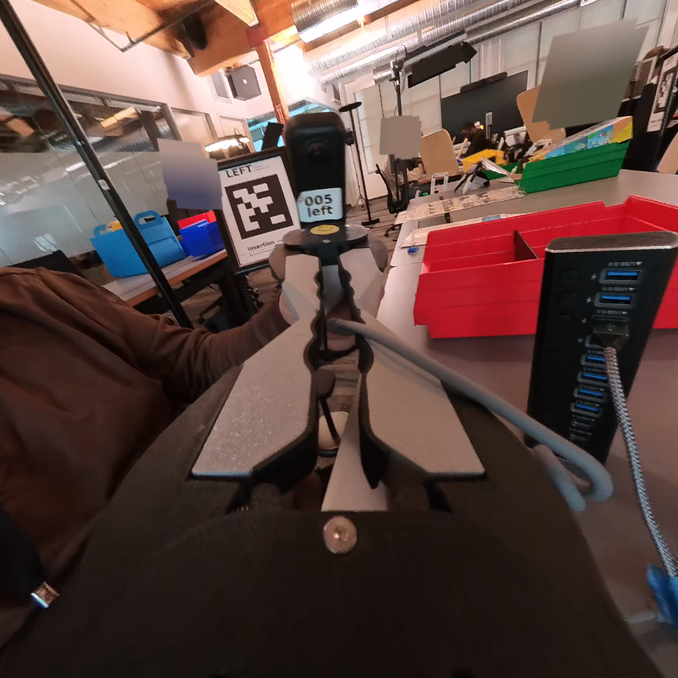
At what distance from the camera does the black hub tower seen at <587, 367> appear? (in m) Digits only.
0.177
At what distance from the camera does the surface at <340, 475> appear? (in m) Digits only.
0.257
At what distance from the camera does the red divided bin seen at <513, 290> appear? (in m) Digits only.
0.324
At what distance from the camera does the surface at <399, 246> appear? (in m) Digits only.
0.859
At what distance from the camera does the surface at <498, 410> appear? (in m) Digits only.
0.085
